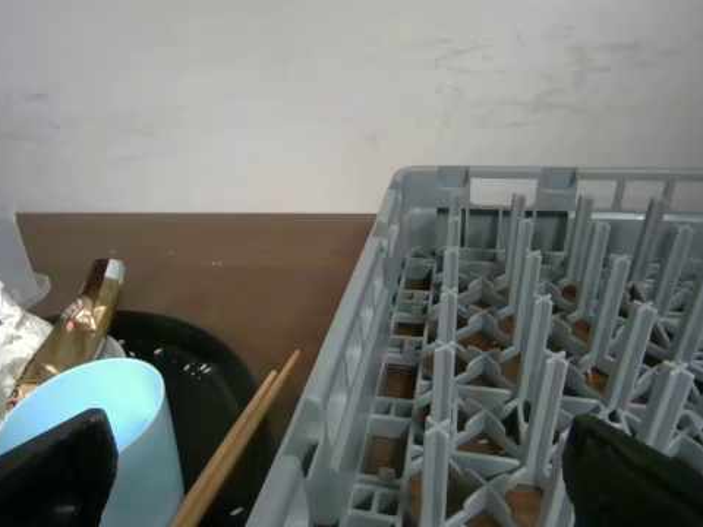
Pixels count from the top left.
Prompt: Based on this photo, what's the distance between the blue cup at (x=145, y=457) and the surface at (x=467, y=207)? (in mm)
Response: 358 mm

Prompt: In terms of distance from the camera, by what margin does the surface at (x=577, y=233) exceed the surface at (x=97, y=368)? (in mm)
Response: 178 mm

Prompt: I'm trying to tell which is farther from the camera, the blue cup at (x=145, y=457) or the surface at (x=481, y=344).
Response: the surface at (x=481, y=344)

